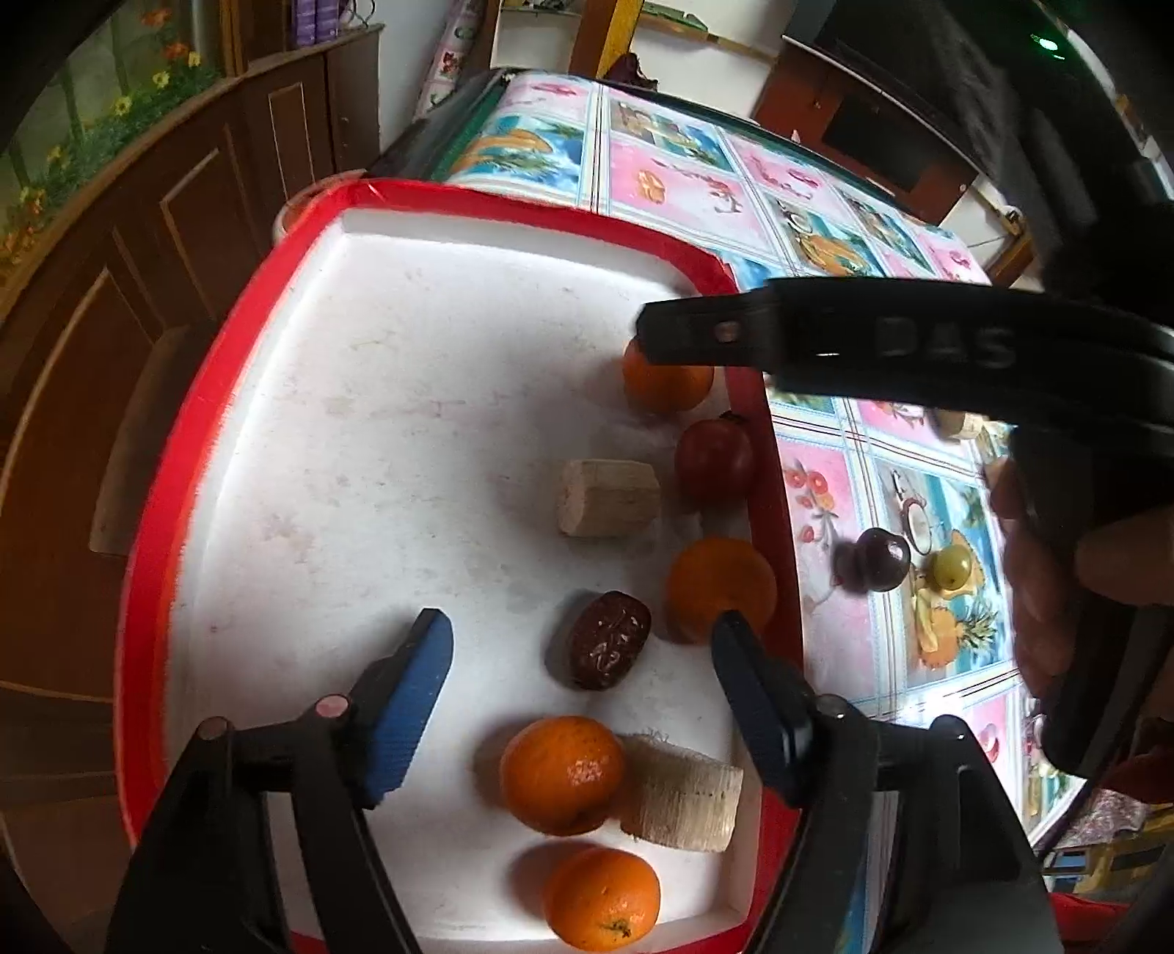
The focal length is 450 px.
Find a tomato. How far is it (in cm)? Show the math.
Location: (715, 455)
Edge pixels: (708, 420), (720, 503)
Apparent size = √((720 - 708)² + (503 - 420)²) = 84 px
Physical size ≈ 3.0 cm
Depth = focal length · physical size / apparent size = 450 · 3.0 / 84 = 16.1 cm
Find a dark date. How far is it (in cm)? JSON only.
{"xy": [609, 634], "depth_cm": 12.6}
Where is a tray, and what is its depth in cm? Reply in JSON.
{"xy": [389, 402], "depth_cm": 15.2}
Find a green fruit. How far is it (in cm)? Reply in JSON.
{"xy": [952, 561], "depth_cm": 17.7}
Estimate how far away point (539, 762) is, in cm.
9.5
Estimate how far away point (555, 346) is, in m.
0.18
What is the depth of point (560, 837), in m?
0.11
